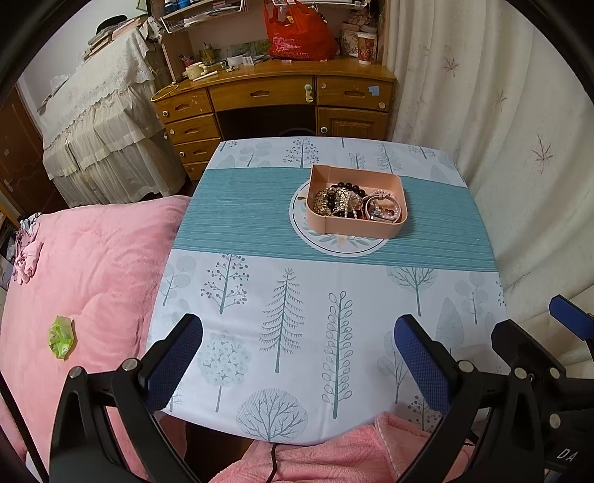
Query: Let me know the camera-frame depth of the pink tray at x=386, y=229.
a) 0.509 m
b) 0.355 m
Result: b
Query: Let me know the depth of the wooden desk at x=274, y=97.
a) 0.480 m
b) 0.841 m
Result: b
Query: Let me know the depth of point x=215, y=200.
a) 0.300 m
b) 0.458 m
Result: b
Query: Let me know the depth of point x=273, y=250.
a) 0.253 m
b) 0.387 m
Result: b
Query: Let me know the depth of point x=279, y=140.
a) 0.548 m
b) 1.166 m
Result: a
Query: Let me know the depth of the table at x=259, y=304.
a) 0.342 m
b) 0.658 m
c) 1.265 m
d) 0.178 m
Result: a
